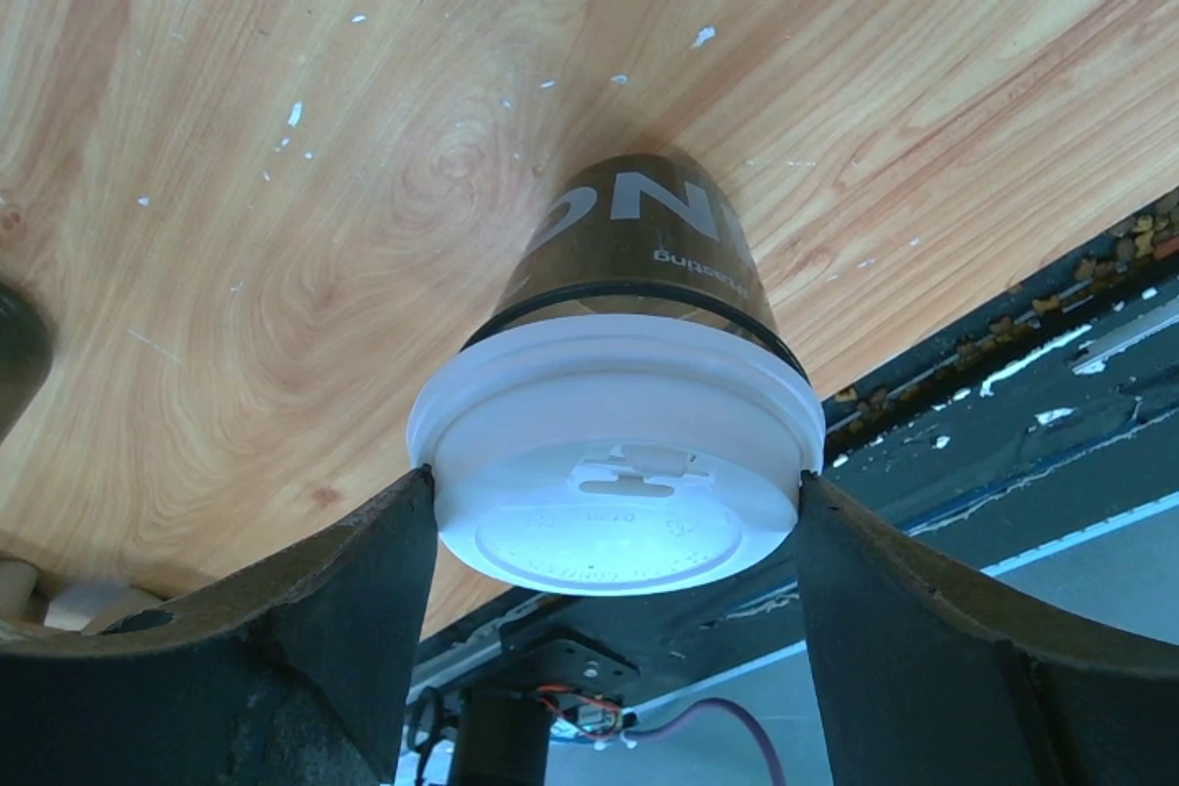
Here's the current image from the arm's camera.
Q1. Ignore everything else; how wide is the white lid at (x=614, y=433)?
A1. 8 centimeters or so.

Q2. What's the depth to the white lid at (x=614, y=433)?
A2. It's 12 centimeters away.

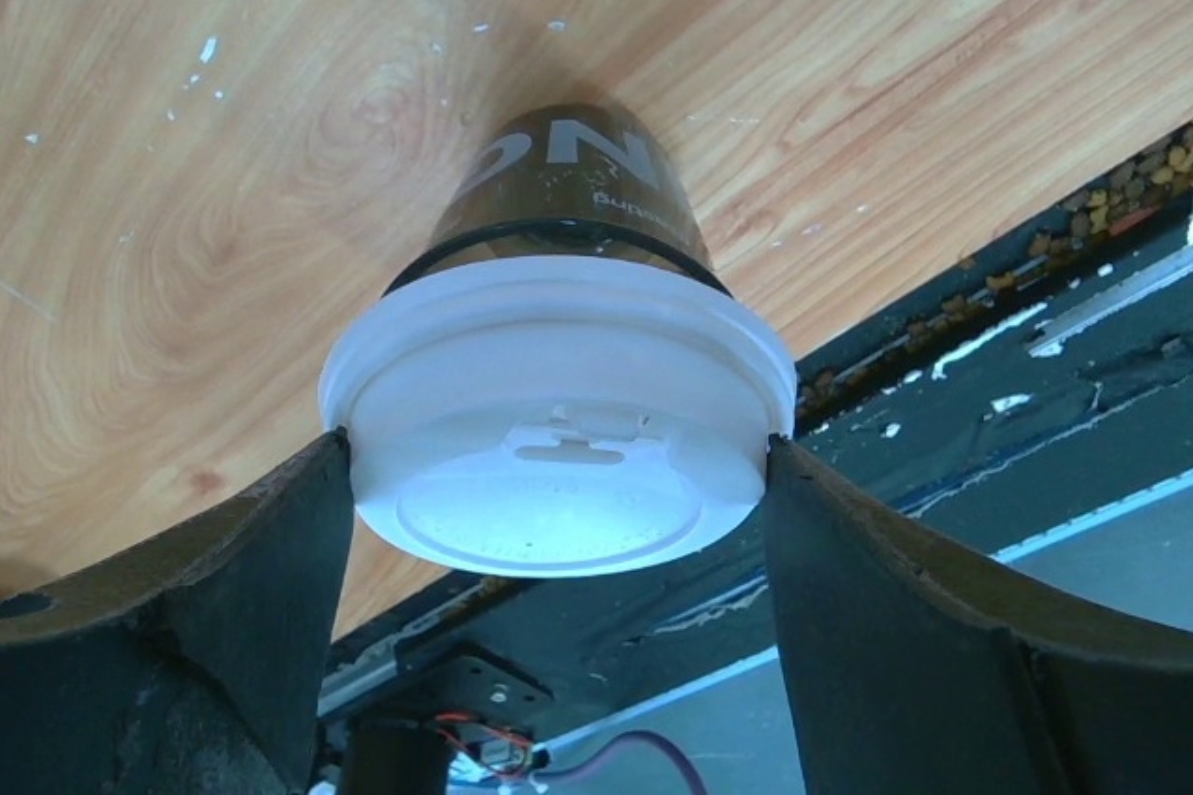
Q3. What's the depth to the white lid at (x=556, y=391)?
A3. It's 12 centimeters away.

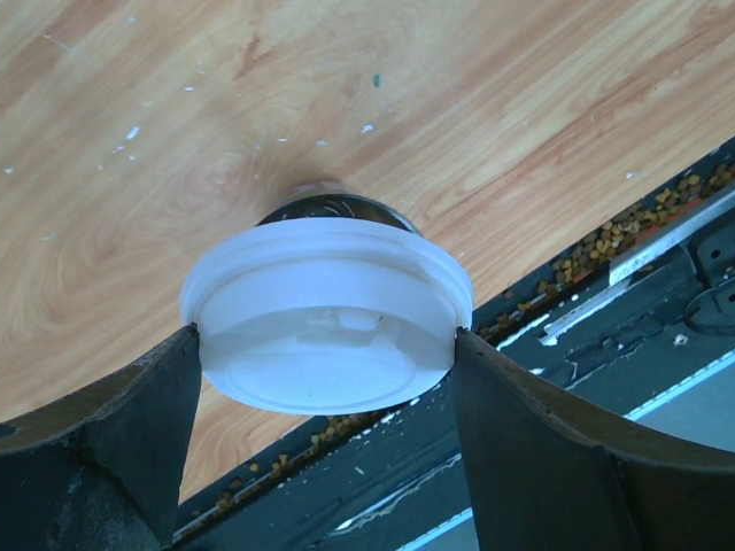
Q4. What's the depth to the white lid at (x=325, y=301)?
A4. It's 12 centimeters away.

